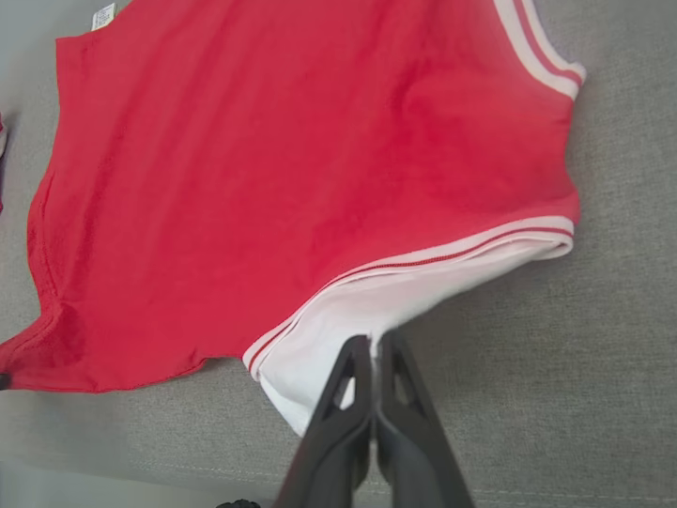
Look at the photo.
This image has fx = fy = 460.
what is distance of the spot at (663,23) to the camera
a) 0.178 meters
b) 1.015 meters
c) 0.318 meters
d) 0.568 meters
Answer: a
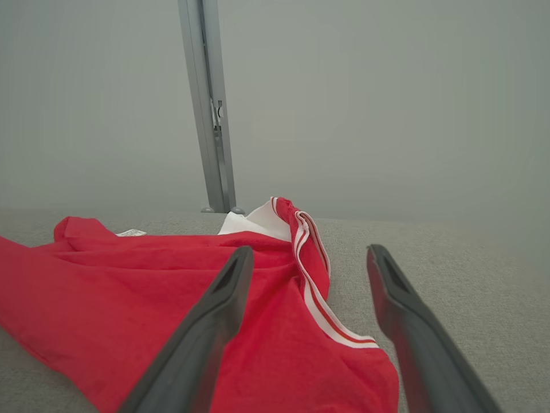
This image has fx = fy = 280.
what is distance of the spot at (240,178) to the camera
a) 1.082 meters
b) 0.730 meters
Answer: b
